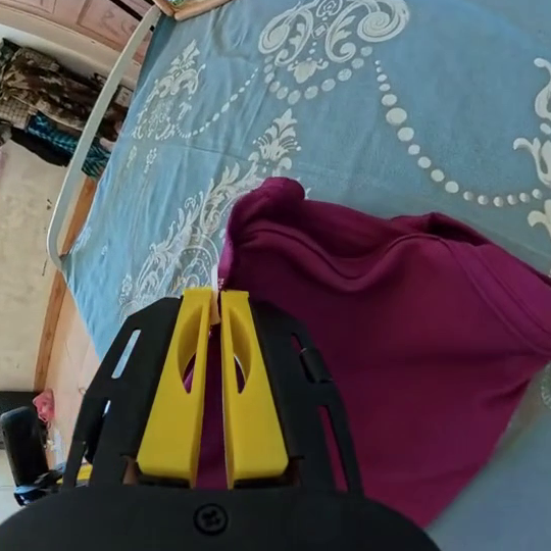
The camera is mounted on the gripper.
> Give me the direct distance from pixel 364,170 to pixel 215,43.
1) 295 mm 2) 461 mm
2)
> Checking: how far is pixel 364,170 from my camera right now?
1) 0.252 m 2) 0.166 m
1)
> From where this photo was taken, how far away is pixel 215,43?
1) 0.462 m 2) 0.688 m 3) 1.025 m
1)
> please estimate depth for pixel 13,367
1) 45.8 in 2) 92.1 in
2)
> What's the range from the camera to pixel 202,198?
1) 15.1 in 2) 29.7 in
1)
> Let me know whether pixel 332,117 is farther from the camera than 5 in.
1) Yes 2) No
1)
